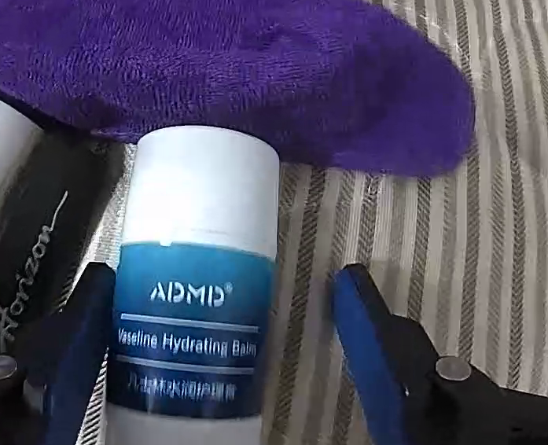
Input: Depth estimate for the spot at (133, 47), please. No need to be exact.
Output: 0.10 meters
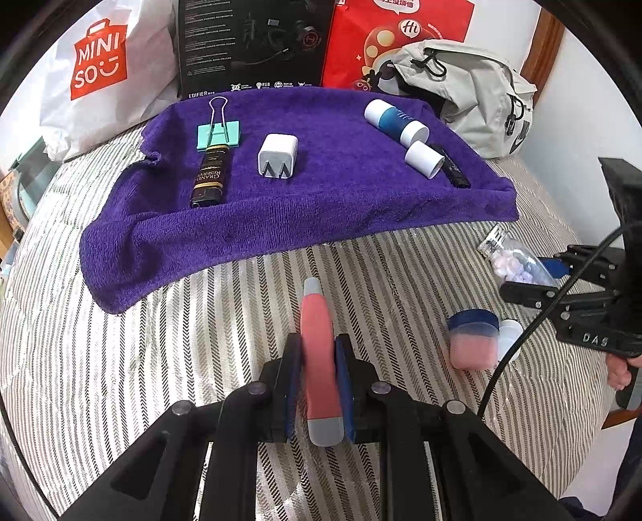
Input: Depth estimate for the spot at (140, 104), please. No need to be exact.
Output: 0.20 meters
